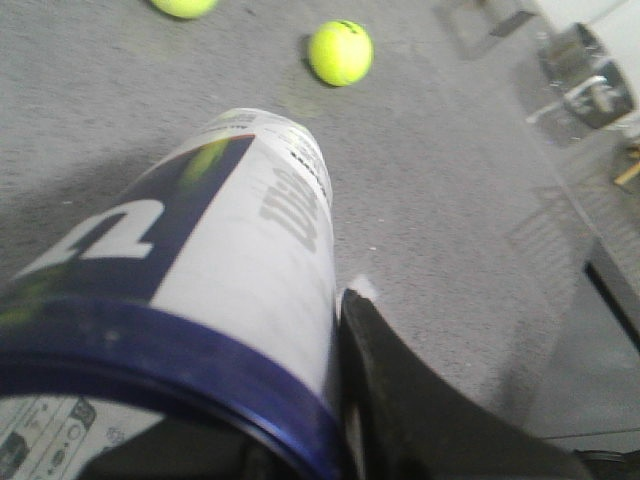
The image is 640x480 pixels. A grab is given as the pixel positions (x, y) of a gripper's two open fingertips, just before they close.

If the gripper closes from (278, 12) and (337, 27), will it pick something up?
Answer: No

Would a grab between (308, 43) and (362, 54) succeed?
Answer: Yes

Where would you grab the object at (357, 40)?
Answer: [[317, 18], [365, 87]]

